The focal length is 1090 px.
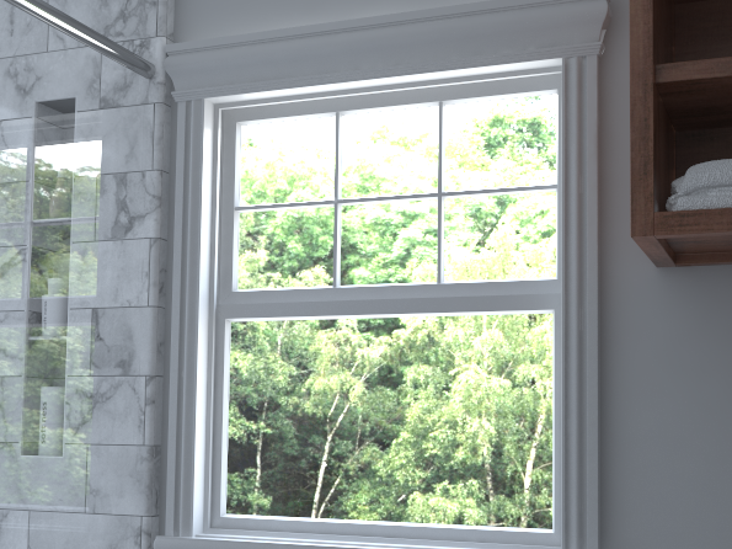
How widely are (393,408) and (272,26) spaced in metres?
12.4

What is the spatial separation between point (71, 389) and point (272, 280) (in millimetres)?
10275

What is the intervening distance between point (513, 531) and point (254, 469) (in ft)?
41.7

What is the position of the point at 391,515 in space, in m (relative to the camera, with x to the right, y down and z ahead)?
(0.34, 3.19, 14.30)

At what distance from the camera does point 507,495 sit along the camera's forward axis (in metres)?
14.2

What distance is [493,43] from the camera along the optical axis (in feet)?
7.65

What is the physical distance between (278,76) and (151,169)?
0.38 metres

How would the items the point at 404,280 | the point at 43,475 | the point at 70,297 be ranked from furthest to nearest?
the point at 404,280 → the point at 70,297 → the point at 43,475

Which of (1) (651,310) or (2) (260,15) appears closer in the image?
(1) (651,310)

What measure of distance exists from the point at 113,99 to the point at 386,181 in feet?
31.8

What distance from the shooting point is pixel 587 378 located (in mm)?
2167

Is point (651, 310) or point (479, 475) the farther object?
point (479, 475)

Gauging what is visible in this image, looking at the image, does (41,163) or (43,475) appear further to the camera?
(41,163)

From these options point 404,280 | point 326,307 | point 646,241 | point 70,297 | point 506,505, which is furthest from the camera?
point 404,280

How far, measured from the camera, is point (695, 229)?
181cm

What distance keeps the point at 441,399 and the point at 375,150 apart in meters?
3.83

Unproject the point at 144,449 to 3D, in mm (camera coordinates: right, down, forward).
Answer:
(-513, 406, 2504)

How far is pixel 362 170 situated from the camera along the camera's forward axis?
15977 mm

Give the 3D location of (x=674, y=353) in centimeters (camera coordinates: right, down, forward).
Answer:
(61, 16, 214)

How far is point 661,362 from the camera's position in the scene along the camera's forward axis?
7.04 ft

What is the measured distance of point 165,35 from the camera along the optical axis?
2.65 meters

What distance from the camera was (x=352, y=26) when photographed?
2448mm

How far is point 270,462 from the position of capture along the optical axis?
14.7 meters
